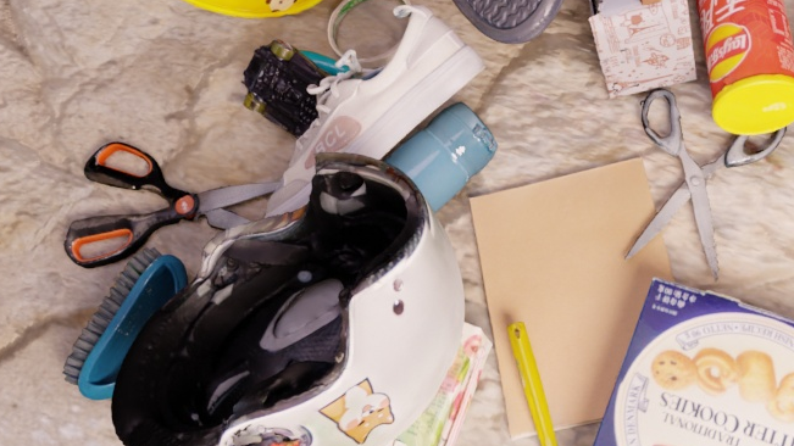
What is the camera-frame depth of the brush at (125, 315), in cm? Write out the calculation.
Edges: (173, 255), (80, 392)
Actual span parallel to the image plane ≈ 14.5 cm
Span in the image = √((173 - 80)² + (392 - 255)²) = 166 px
Focal length ≈ 1120 px
Depth = focal length · actual span / span in the image = 1120 · 14.5 / 166 = 97.8 cm
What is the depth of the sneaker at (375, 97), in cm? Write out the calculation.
Edges: (266, 215), (463, 42)
Actual span parallel to the image plane ≈ 21.9 cm
Span in the image = √((463 - 266)² + (215 - 42)²) = 262 px
Depth = focal length · actual span / span in the image = 1120 · 21.9 / 262 = 93.6 cm
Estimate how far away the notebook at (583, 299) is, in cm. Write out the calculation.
Edges: (553, 178), (598, 421)
Actual span parallel to the image plane ≈ 19.8 cm
Span in the image = √((598 - 553)² + (421 - 178)²) = 247 px
Depth = focal length · actual span / span in the image = 1120 · 19.8 / 247 = 89.8 cm
